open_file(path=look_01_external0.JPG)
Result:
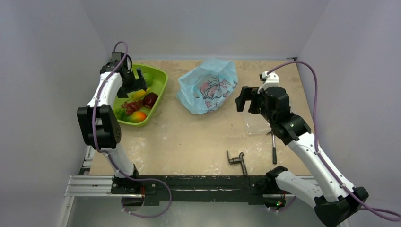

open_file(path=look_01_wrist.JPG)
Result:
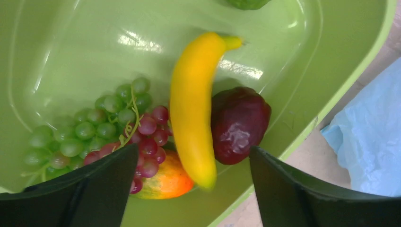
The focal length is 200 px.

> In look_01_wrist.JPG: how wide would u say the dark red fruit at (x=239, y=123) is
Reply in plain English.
Edge to edge, the dark red fruit at (x=239, y=123) spans 2.4 inches.
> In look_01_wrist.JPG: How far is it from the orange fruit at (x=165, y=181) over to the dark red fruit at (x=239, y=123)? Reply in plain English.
The 3D distance between the orange fruit at (x=165, y=181) and the dark red fruit at (x=239, y=123) comes to 4.1 inches.
